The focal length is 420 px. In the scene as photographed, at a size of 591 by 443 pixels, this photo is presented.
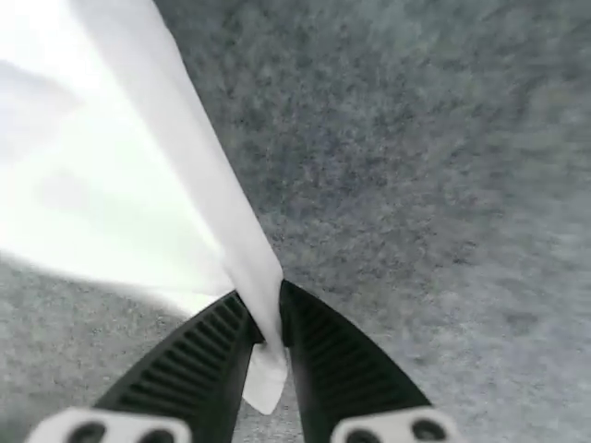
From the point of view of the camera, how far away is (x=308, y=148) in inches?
6.17

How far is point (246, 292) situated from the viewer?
0.124 meters

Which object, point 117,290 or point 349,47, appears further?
point 117,290

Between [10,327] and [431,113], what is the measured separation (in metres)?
0.233

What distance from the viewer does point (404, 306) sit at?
7.60 inches

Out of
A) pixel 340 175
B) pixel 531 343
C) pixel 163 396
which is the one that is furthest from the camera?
pixel 531 343

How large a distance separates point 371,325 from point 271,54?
0.129 meters

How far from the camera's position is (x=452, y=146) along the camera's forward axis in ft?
0.500

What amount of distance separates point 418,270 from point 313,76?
0.094 meters

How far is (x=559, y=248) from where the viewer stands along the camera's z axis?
17.1 centimetres

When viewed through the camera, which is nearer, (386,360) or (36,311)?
(386,360)

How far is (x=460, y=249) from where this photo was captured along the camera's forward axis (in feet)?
0.574

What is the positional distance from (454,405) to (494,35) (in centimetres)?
18.5

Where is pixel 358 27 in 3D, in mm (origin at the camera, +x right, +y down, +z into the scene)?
(17, -63, 134)

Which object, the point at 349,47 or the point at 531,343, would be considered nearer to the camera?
the point at 349,47

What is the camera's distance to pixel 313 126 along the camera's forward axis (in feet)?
0.500

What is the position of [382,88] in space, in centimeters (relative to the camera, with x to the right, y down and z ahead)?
(2.7, -4.6, 14.4)

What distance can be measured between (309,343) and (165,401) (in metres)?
0.036

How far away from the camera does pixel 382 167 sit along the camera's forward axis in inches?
6.24

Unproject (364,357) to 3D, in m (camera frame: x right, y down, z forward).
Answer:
(0.014, 0.031, 0.096)

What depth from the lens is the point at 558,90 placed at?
13.9cm

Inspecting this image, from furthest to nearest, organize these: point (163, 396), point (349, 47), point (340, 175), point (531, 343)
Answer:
1. point (531, 343)
2. point (340, 175)
3. point (349, 47)
4. point (163, 396)

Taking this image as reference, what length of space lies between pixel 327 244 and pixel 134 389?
4.26 inches
